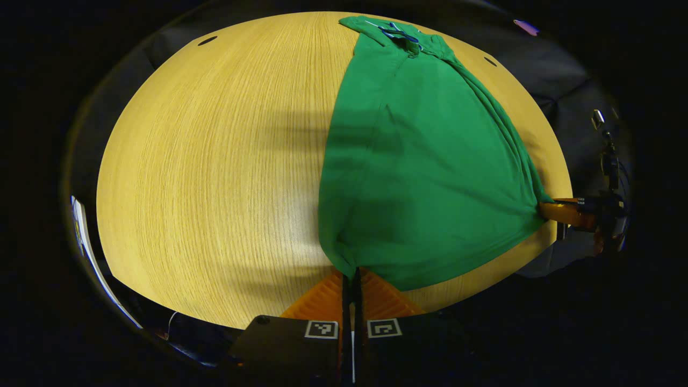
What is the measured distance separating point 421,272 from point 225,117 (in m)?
0.315

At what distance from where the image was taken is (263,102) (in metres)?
0.166

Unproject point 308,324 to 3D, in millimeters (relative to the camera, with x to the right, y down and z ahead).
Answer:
(-17, 72, 61)

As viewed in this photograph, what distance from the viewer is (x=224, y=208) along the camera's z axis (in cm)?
14.5

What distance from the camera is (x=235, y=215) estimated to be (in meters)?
0.146

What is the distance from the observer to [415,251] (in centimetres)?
16.2

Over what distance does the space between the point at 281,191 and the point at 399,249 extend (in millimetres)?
135

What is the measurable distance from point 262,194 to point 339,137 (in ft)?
0.342

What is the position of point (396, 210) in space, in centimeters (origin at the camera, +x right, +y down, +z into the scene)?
(5.4, 1.8, 16.5)

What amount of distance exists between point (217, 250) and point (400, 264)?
0.195 meters

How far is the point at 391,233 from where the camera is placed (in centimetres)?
16.4

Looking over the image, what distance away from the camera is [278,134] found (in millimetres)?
162

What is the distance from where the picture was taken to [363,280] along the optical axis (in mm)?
124

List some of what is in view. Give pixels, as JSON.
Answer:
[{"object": "wooden table", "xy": [214, 172]}, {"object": "green shirt", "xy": [424, 160]}]

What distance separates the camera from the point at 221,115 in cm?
15.4
